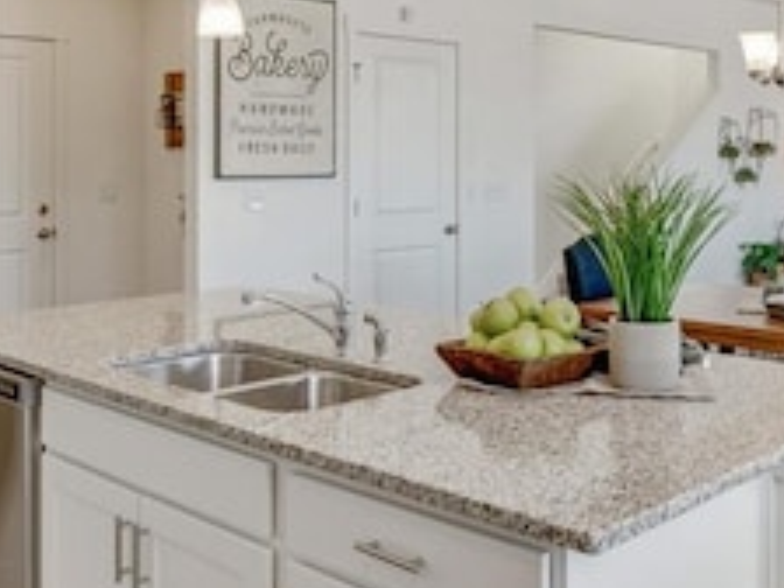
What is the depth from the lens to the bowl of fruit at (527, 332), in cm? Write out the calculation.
Opposite edges: (441, 342), (596, 367)
True size across the view ≈ 31.2 cm
Apparent size = sqrt((596 - 441)^2 + (367 - 342)^2) = 157 px
Focal length ≈ 1060 px
Depth = focal length * true size / apparent size = 1060 * 31.2 / 157 = 210.6 cm
